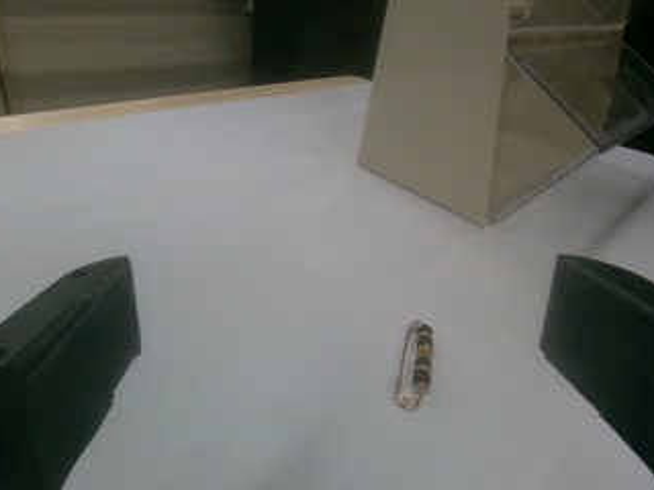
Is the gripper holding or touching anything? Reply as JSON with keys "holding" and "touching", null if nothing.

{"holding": null, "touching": null}

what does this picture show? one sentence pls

A wrist-camera view of an open gripper over a white table, with a safety pin strung with dark and gold beads in front and a beige container with clear panels behind.

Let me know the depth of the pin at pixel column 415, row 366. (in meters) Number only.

0.204

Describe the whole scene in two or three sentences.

A beaded safety pin lies on a white tabletop, between two dark gripper fingers at the left and right edges of the view. Behind it on the right stands a beige container with clear plastic panels at the front. The table has a light wood-coloured edge, with a beige and dark background beyond it.

